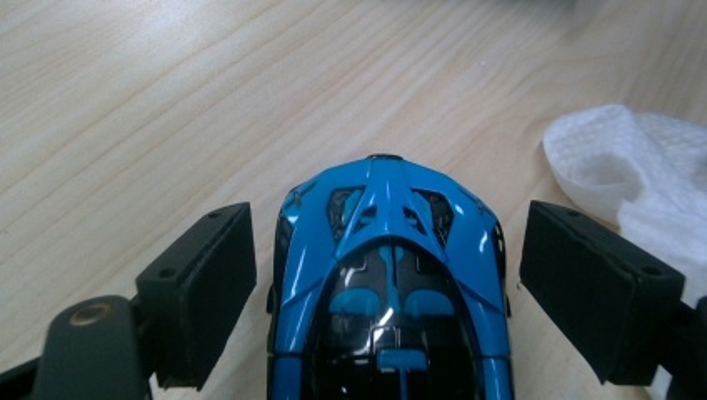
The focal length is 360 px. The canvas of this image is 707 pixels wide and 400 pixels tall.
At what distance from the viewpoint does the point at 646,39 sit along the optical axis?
17.1 cm

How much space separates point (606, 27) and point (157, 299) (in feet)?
0.703

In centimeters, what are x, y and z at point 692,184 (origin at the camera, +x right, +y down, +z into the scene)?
(12.2, -0.6, 12.9)

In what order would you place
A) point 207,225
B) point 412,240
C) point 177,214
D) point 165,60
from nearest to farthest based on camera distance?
point 207,225 → point 412,240 → point 177,214 → point 165,60

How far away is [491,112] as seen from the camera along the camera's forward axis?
0.492ft

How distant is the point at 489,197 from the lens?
0.448 feet

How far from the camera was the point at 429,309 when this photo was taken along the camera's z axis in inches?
3.80

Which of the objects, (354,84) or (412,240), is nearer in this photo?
(412,240)

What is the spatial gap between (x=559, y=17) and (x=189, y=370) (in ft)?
0.672

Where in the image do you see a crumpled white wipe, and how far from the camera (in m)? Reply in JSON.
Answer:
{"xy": [641, 175], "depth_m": 0.117}

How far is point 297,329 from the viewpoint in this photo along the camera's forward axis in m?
0.093

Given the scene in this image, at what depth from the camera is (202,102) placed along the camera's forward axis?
14.2cm

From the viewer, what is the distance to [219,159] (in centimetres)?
13.4

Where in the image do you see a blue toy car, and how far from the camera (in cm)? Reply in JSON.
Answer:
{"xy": [387, 292], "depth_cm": 9.8}

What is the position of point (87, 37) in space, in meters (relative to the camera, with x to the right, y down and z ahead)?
(-0.111, -0.068, 0.149)

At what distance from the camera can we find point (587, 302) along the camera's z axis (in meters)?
0.071

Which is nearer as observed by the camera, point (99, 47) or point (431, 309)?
point (431, 309)

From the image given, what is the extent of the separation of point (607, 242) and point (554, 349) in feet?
0.215

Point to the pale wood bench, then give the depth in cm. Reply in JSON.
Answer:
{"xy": [167, 100], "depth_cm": 14.2}

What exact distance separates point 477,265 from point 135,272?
0.355ft
